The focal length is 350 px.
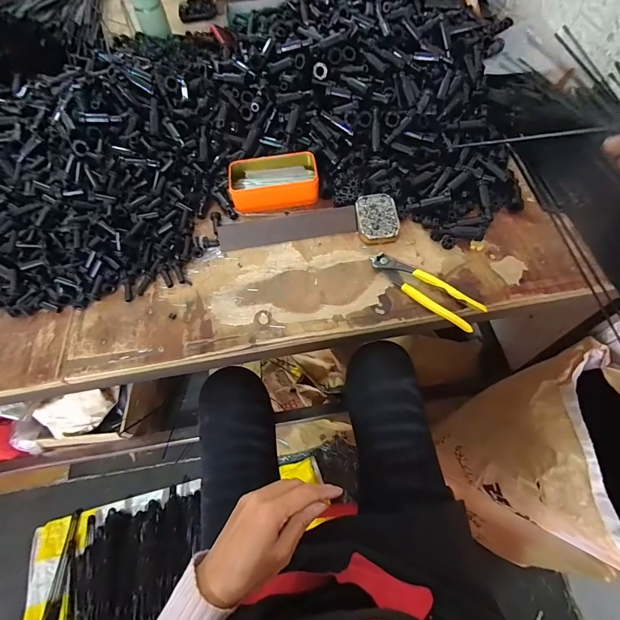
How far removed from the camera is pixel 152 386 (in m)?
1.113

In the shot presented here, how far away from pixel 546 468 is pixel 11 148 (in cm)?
101.1

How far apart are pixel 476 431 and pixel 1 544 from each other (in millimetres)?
1344

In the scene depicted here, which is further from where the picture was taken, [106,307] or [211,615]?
[106,307]

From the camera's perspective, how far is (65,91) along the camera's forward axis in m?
0.610

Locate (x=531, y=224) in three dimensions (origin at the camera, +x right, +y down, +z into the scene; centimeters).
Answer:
(34.3, -13.2, 54.2)

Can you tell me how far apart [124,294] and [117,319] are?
0.039 meters

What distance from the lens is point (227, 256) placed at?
0.556 meters

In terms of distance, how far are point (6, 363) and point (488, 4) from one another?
120.5cm

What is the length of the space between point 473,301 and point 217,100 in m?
0.548

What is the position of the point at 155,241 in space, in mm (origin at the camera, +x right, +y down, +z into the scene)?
(-240, -105, 544)

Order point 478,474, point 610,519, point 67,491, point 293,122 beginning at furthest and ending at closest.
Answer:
point 67,491, point 478,474, point 293,122, point 610,519

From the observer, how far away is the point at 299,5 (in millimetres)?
710

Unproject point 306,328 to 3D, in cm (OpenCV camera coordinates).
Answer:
(-0.5, 2.5, 48.8)

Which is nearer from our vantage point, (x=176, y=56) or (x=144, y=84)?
(x=144, y=84)

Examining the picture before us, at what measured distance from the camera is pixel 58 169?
541 millimetres

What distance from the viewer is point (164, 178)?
0.585 m

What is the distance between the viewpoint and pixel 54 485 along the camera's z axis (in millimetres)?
1071

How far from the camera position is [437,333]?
4.021ft

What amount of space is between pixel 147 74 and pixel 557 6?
0.767m

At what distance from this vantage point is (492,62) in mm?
648

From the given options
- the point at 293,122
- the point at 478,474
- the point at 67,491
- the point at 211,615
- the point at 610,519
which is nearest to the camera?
the point at 211,615

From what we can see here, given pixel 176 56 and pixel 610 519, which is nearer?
pixel 610 519
